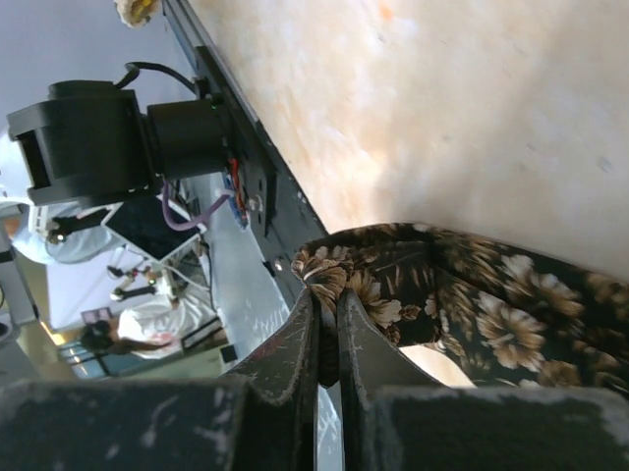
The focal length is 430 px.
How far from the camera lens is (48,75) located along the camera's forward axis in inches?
22.70

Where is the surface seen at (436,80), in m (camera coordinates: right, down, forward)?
(0.039, -0.049, 0.132)

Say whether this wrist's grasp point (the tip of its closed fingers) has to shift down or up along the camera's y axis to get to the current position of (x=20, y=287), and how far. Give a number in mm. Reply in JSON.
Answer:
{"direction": "down", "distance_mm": 61}

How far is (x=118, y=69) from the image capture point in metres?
0.60

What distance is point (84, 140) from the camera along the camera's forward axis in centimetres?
30.0

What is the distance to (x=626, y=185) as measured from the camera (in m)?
0.09

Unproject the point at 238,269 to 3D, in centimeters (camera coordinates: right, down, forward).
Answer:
(-9.1, 4.1, 52.0)

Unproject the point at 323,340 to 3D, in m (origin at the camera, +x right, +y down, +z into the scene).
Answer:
(0.002, 0.024, 0.097)

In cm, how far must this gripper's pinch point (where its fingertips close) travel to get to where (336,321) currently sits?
2.9

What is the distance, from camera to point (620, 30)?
79 millimetres

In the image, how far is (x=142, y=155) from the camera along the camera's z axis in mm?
328

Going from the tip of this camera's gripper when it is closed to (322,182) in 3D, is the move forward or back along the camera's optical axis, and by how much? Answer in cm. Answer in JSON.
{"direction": "forward", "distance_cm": 8.8}

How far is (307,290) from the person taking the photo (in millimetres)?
135

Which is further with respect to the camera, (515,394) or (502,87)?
(502,87)

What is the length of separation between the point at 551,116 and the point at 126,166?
0.955ft

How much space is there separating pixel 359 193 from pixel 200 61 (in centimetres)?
28.1

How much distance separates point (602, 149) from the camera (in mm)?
88

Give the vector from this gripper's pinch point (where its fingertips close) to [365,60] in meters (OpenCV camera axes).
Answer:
(0.013, -0.091, 0.018)

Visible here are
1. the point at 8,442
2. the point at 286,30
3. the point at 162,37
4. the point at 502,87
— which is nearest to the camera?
the point at 8,442

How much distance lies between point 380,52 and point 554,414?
14.9 centimetres

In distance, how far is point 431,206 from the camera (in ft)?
0.49

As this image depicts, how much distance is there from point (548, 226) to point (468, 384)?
0.07 meters

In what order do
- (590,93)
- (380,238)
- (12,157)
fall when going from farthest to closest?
(12,157) > (380,238) > (590,93)

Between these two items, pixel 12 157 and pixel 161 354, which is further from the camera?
pixel 161 354

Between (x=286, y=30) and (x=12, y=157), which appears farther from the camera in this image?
(x=12, y=157)

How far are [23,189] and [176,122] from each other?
0.415ft

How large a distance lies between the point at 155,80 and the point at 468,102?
1.884 feet
